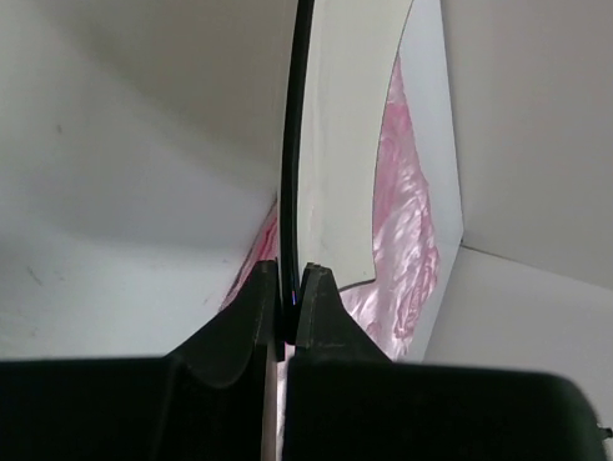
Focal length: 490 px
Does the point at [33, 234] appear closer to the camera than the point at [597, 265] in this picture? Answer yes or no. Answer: yes
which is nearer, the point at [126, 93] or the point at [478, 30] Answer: the point at [126, 93]
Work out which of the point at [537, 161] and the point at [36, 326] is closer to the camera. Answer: the point at [36, 326]
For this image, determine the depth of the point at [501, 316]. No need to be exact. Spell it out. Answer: one hundred eight centimetres
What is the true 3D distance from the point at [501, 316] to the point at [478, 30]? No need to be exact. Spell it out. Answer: seventy centimetres
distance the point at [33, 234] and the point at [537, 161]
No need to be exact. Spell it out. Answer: seventy-four centimetres
